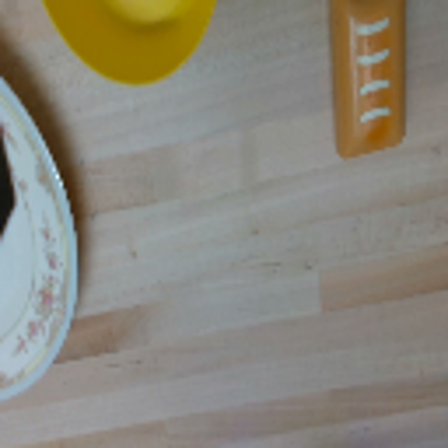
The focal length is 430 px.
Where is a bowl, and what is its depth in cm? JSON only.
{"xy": [131, 36], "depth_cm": 31.2}
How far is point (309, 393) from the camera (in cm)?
44.3
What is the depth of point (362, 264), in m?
0.39
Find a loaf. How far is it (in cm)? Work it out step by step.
Position in the image: (369, 75)
Edges: (334, 78), (404, 78)
Span in the image = 404 - 334 = 70 px
True span: about 4.7 cm
Depth = focal length * true span / span in the image = 430 * 4.7 / 70 = 28.9 cm
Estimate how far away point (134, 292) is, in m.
0.40
